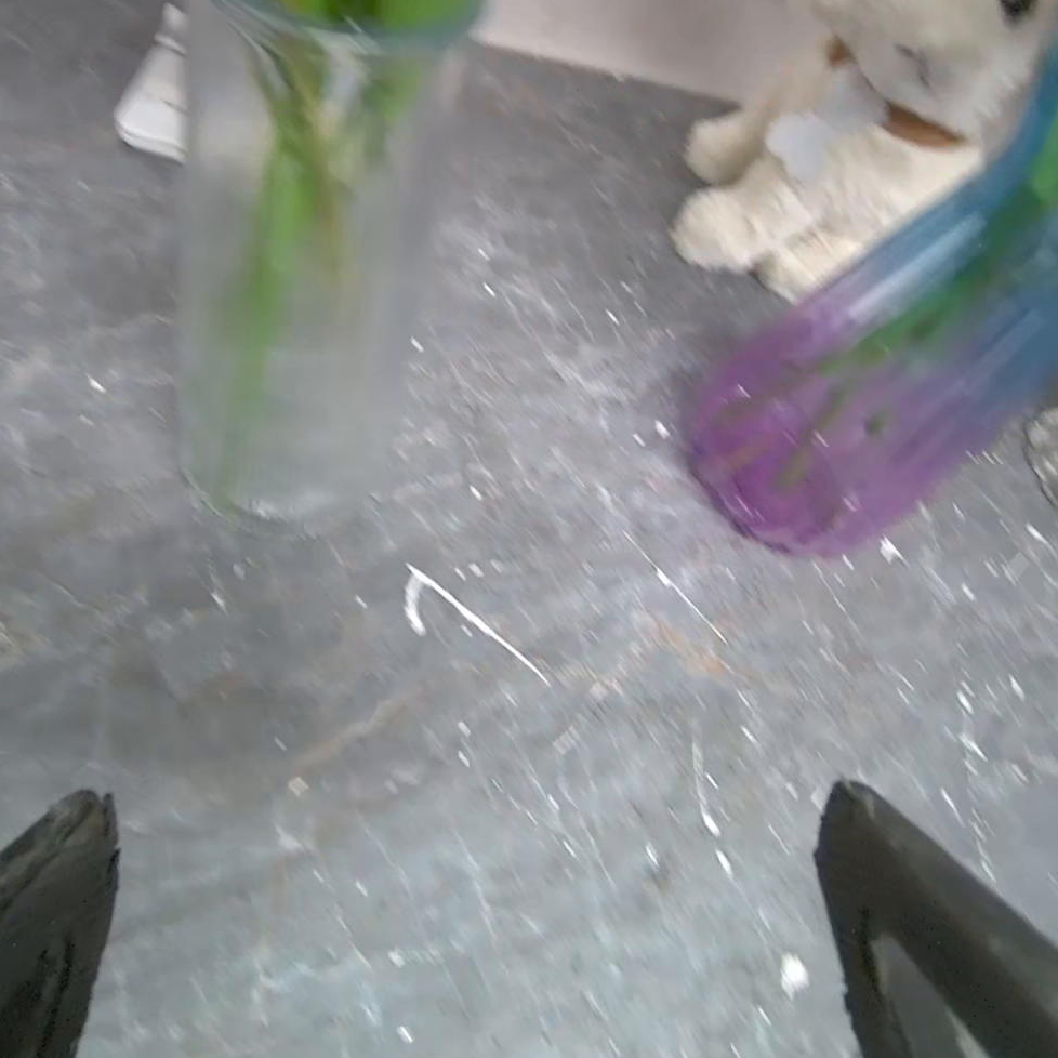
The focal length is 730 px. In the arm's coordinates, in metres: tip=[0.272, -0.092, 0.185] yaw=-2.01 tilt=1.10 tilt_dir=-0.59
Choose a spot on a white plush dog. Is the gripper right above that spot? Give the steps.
White plush dog: at (923, 32)
Where the gripper would land: (318, 917)
Offset right in the image ≈ 0.214 m
Offset up in the image ≈ 0.306 m
Image right, in the arm's axes = (cos(yaw), sin(yaw)) = (cos(-2.01), sin(-2.01)) = (-0.425, -0.905)
Image up, in the arm's axes = (-sin(yaw), cos(yaw)) = (0.905, -0.425)
Move = offset right × image right + offset up × image up = 0.214 × (-0.425, -0.905) + 0.306 × (0.905, -0.425) = (0.186, -0.324) m
Target = tip + move = (0.272, -0.092) + (0.186, -0.324) = (0.458, -0.416) m
Distance to move = √(0.186² + (-0.324)²) = 0.374 m
Lined up (within 0.02 m)? 0.374 ≥ 0.02, so no
